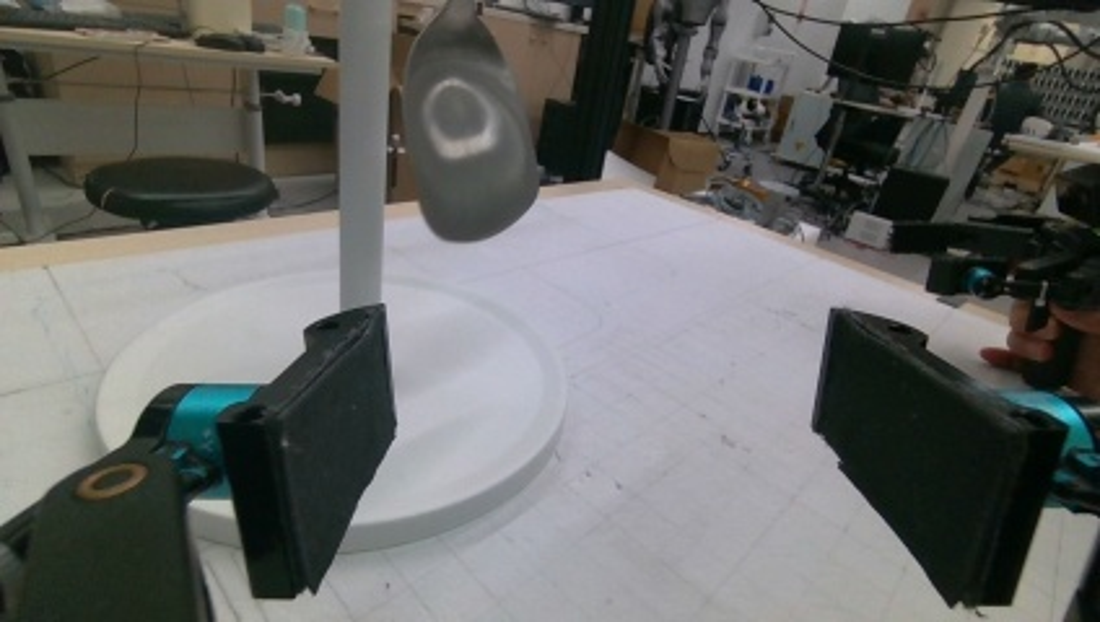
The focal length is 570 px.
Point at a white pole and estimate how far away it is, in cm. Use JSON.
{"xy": [364, 104], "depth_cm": 21.6}
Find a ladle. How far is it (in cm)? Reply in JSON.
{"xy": [460, 110], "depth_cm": 21.6}
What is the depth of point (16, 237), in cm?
163.6
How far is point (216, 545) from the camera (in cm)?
19.2
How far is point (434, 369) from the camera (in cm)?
28.7
